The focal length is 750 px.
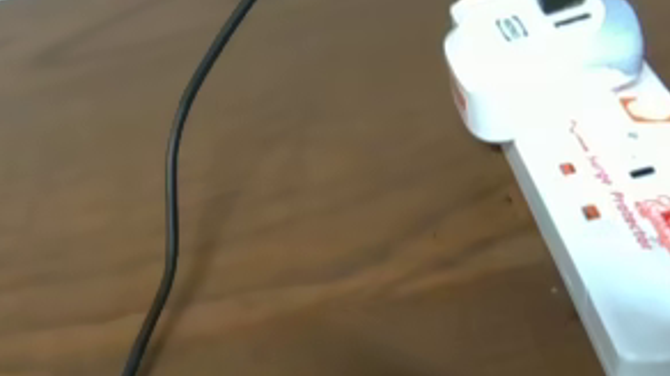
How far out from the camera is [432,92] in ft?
1.167

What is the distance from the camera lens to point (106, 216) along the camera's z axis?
34.6 cm

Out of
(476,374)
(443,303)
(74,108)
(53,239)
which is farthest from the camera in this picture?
(74,108)

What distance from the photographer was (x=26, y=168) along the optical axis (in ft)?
1.271

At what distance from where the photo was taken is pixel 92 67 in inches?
17.49

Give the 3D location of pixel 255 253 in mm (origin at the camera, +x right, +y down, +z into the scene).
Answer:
(-33, 27, 307)

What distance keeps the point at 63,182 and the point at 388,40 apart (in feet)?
0.598

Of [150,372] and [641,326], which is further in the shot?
[150,372]

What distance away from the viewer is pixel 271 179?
13.30 inches

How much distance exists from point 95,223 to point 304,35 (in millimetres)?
155

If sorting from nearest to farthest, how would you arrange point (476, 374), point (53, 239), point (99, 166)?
point (476, 374) < point (53, 239) < point (99, 166)

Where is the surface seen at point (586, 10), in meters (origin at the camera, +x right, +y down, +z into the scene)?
(0.092, -0.065, 0.277)

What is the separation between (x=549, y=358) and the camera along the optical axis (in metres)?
0.245

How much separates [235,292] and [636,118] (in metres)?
0.167

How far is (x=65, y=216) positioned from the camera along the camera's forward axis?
353mm

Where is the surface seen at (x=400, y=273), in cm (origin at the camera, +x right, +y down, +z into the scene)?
(2.5, 3.3, 28.4)

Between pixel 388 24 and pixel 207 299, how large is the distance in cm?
18.8

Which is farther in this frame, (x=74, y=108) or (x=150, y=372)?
(x=74, y=108)

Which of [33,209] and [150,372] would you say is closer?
[150,372]

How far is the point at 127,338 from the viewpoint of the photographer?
0.957 feet

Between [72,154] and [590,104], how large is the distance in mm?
256

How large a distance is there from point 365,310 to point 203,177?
11.7 centimetres

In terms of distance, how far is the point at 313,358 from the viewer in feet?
0.871
